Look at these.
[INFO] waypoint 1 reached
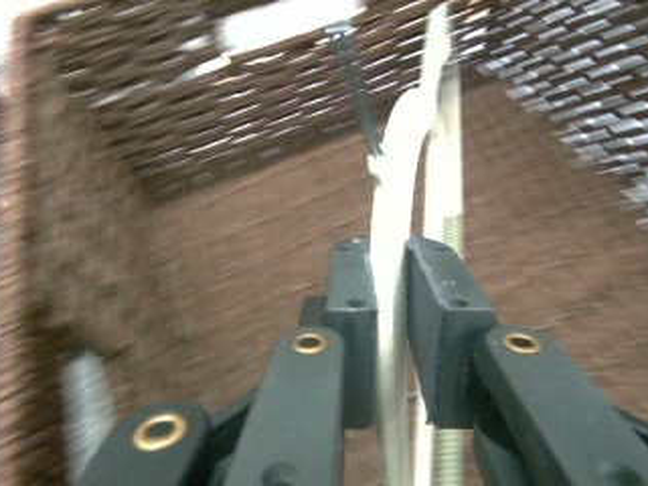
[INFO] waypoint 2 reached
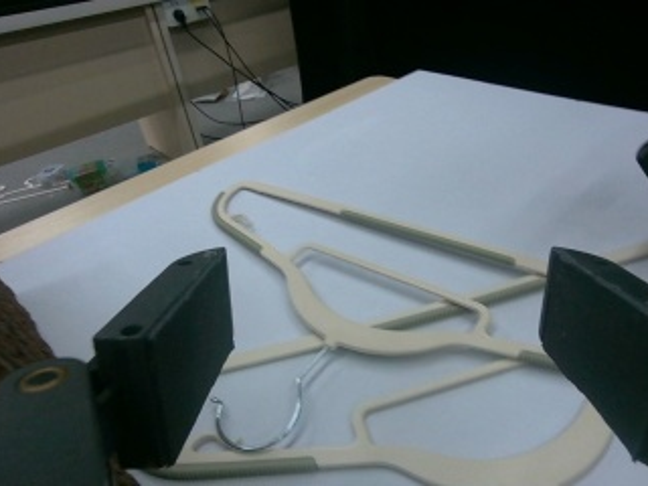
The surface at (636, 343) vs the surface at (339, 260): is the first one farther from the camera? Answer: nope
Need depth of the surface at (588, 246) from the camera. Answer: It's roughly 32.2 centimetres from the lens.
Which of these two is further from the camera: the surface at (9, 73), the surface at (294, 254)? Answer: The surface at (9, 73) is the farther one.
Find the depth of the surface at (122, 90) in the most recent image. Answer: About 146.4 centimetres.
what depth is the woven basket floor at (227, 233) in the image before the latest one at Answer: Maybe 27.2 centimetres.
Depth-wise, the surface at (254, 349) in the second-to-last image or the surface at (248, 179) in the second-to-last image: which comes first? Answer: The surface at (254, 349) in the second-to-last image, by the look of it.
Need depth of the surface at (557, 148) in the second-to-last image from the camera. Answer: 25.9 centimetres from the camera.
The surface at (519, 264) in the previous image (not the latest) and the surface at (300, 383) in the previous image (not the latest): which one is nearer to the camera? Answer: That would be the surface at (300, 383) in the previous image (not the latest).
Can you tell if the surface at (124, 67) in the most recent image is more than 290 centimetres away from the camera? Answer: nope
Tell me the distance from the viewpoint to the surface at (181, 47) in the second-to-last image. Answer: 23.2 centimetres or so.
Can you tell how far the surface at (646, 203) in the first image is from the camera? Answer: Looks like 22.8 centimetres.
